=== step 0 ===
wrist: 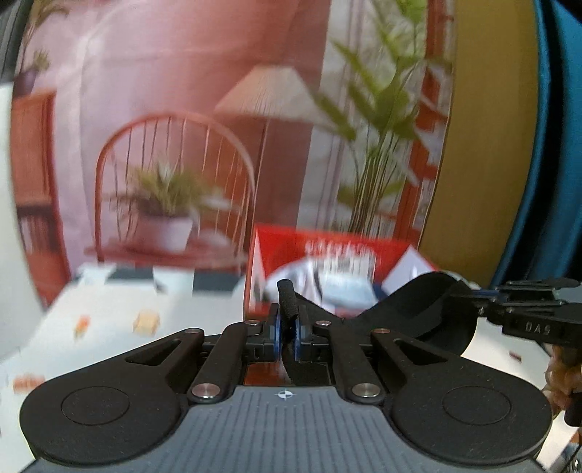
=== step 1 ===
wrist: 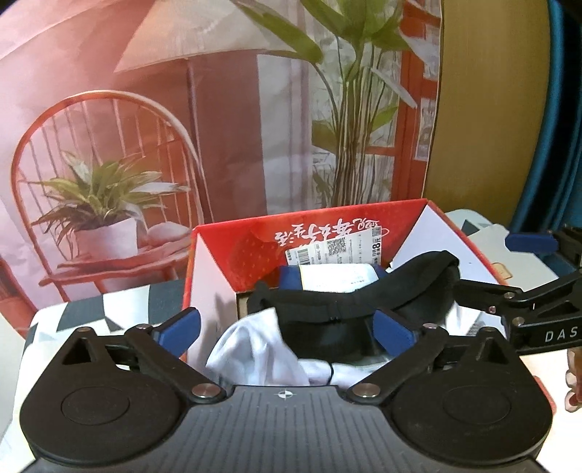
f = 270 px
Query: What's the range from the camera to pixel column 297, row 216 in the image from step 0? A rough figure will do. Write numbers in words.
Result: sixty-seven centimetres
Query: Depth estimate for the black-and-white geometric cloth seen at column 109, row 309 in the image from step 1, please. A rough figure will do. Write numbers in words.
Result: thirty-six centimetres
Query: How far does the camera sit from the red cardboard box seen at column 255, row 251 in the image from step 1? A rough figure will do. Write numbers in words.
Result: thirty-three centimetres
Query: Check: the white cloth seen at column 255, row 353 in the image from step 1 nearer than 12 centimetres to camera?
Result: no
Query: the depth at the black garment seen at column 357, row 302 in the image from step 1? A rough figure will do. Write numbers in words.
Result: twenty-seven centimetres
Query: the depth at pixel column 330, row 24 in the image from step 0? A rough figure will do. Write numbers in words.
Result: forty-seven centimetres
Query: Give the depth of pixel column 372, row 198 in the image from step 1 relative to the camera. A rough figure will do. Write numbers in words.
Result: fifty-seven centimetres
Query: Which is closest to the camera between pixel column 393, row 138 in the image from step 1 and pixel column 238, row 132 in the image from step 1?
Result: pixel column 238, row 132 in the image from step 1
